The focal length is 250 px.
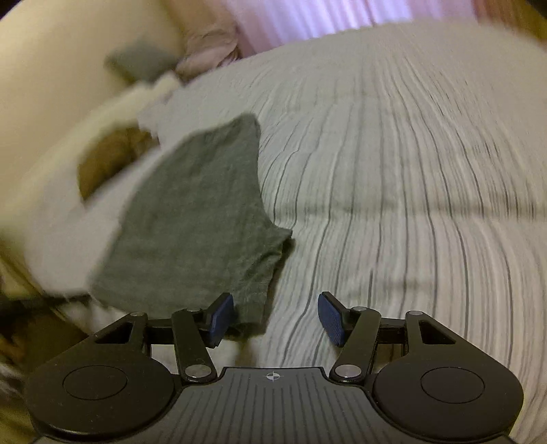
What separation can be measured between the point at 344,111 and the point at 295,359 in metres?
0.302

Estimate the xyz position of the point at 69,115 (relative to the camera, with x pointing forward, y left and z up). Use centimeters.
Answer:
(97.6, 114.7, 68.0)

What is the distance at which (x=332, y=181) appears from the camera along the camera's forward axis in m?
0.217

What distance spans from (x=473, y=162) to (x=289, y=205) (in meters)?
0.166

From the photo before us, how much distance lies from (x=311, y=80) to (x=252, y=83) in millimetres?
285

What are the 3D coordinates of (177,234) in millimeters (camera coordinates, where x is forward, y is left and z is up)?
(278, 108, 0)

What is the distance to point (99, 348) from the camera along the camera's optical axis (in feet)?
0.185

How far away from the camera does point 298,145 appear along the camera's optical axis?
0.287 metres

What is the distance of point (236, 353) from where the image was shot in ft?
0.511

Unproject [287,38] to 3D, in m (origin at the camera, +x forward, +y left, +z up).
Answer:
(1.452, -0.110, 1.443)

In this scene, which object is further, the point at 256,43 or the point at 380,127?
the point at 256,43

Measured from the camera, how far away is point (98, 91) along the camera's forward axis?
3.659 ft

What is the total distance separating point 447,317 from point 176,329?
0.386 feet

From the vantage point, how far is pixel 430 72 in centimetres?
27.3

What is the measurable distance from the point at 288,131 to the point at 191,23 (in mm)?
2018

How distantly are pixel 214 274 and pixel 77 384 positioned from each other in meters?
0.170

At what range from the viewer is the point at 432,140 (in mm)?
188

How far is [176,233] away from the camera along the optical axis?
0.918 feet

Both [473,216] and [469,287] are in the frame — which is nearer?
[469,287]

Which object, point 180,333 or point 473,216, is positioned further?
point 473,216

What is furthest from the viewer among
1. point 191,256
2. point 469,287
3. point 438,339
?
point 191,256

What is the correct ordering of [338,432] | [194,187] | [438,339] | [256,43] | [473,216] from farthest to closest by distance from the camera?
[256,43] → [194,187] → [473,216] → [438,339] → [338,432]

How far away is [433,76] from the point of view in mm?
263
